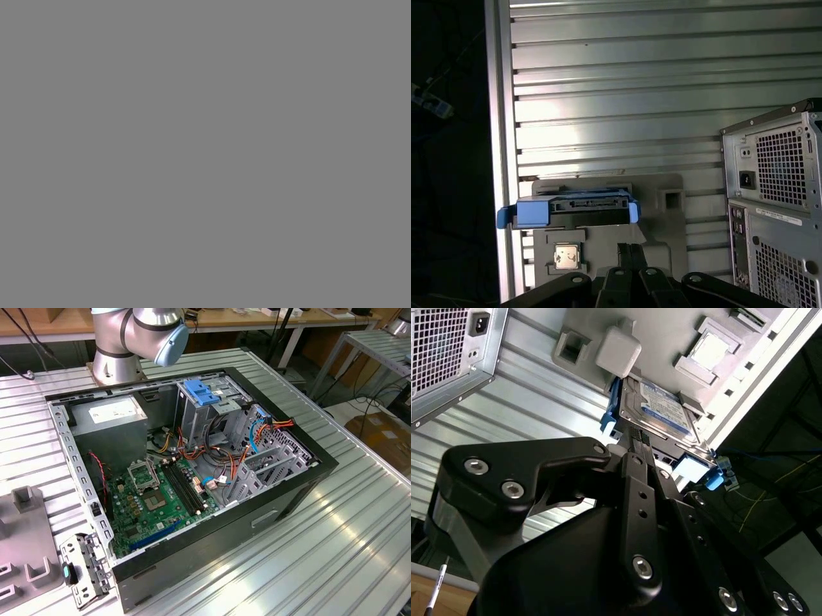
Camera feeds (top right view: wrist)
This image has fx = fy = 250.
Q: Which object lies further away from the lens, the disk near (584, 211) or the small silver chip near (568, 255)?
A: I'd go with the small silver chip.
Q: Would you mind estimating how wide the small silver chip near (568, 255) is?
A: Somewhere near 1.3 inches.
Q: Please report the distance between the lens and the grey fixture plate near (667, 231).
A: It's about 14.4 inches away.
